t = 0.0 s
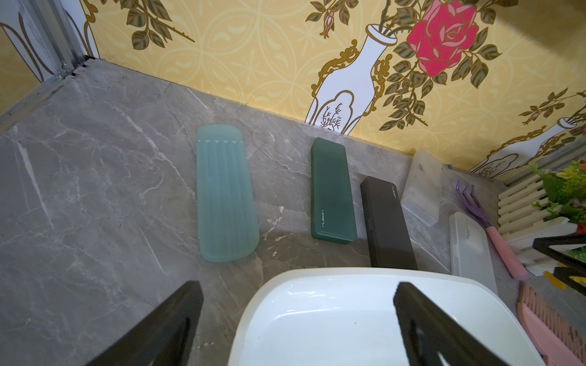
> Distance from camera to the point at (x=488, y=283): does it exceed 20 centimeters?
Yes.
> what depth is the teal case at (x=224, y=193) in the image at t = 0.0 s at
31.2 centimeters.
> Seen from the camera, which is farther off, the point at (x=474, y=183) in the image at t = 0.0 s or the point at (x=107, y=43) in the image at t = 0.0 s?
The point at (x=474, y=183) in the image at t = 0.0 s.
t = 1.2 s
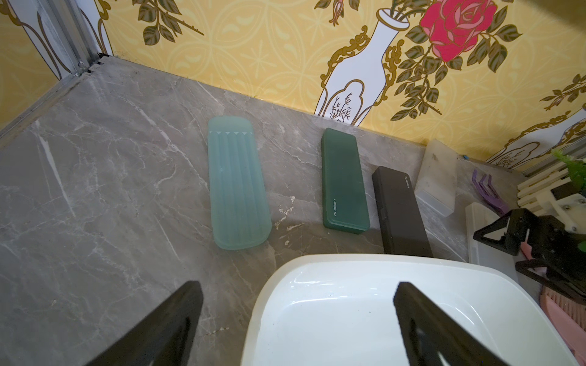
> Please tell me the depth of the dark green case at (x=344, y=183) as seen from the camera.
34.9 centimeters.
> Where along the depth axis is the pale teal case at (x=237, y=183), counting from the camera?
31.1 centimeters.
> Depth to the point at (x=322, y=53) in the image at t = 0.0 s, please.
39.1 centimeters.
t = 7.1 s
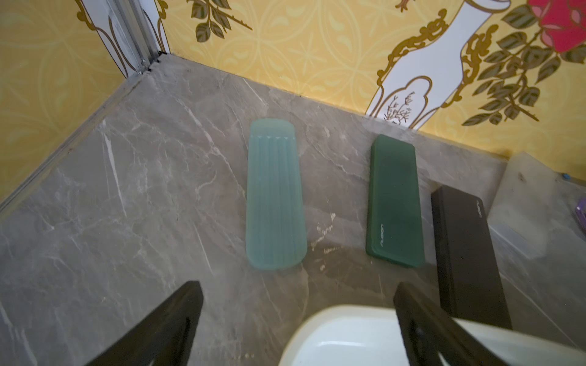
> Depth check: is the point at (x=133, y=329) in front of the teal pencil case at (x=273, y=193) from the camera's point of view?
Yes.
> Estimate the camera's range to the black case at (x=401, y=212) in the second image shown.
34.8 centimeters.
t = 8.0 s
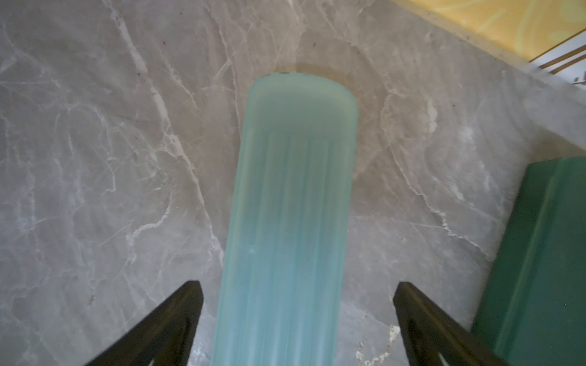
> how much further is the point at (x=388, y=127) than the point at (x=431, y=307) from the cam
8.0 centimeters.
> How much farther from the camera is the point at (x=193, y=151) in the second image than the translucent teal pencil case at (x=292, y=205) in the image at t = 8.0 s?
17.9 centimeters.
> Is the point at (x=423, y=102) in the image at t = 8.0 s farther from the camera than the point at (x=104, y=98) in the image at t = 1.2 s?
No.
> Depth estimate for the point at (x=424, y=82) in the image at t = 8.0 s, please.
16.1 centimeters.
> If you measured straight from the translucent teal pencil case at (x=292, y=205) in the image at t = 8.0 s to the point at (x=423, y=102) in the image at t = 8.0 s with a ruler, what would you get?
12.6 centimeters.
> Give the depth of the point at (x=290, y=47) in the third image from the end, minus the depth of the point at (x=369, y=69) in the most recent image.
23.4 centimeters.
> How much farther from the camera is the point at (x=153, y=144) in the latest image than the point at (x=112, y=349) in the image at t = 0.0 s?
8.3 centimeters.
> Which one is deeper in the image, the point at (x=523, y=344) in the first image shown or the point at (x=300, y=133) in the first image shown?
The point at (x=300, y=133) in the first image shown.
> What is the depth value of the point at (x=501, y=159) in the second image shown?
60.3 centimeters.
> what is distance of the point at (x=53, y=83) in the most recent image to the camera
14.2 centimeters.
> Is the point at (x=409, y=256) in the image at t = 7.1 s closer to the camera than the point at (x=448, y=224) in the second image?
Yes.
